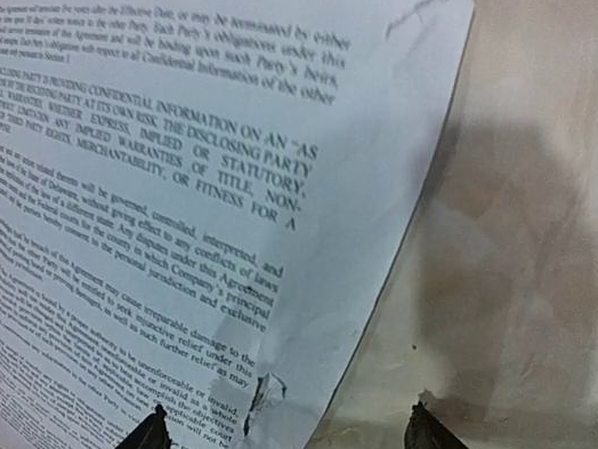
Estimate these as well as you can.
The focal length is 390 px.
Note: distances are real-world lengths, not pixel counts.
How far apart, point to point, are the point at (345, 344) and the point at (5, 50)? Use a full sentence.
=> The estimated distance from the point at (5, 50) to the point at (345, 344) is 16.2 centimetres.
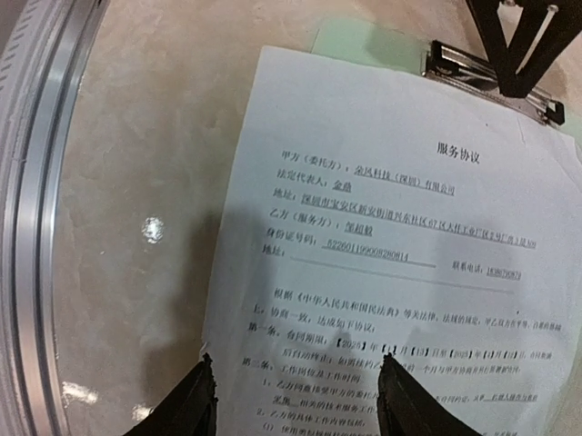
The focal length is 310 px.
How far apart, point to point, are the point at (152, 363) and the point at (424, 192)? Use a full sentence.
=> The estimated distance from the point at (424, 192) to the point at (152, 363) is 16.5 centimetres.
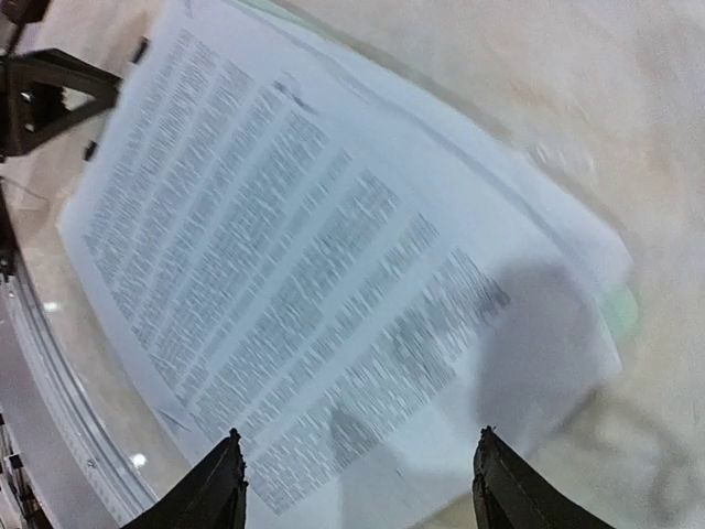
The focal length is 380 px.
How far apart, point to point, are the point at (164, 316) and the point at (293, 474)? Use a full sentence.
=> The estimated distance from the point at (293, 474) to the point at (164, 316) is 10.8 centimetres.
